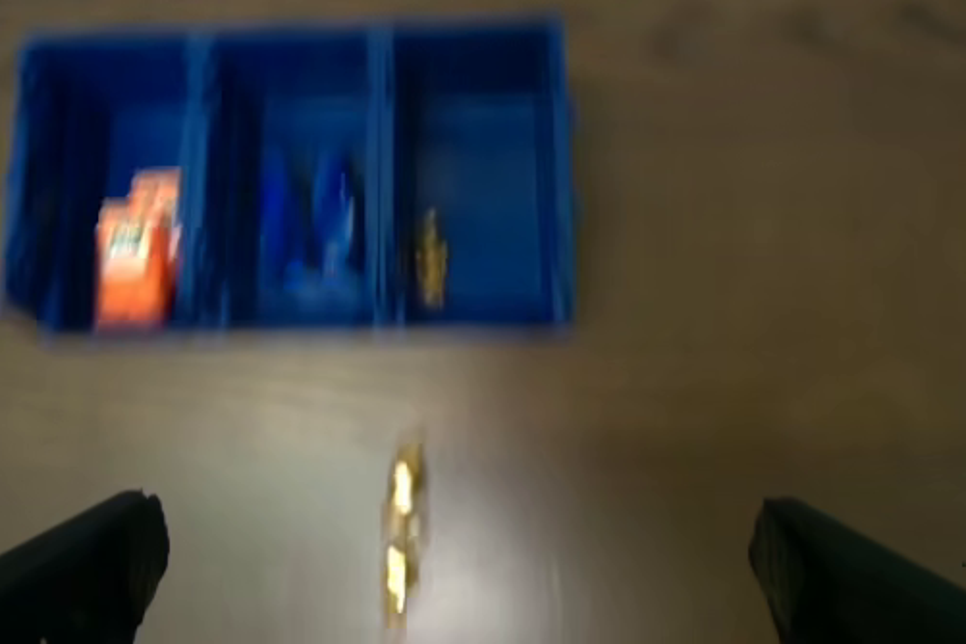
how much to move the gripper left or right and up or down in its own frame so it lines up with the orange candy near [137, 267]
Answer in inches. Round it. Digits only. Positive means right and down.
[-8, 3]
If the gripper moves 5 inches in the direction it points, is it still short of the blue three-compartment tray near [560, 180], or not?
Yes.
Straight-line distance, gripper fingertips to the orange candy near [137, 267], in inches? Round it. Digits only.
13
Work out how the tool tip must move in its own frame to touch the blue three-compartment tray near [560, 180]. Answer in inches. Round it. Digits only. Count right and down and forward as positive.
[2, 1, 10]
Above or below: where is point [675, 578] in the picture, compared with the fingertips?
Below.
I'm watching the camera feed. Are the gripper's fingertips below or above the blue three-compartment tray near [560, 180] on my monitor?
Below.
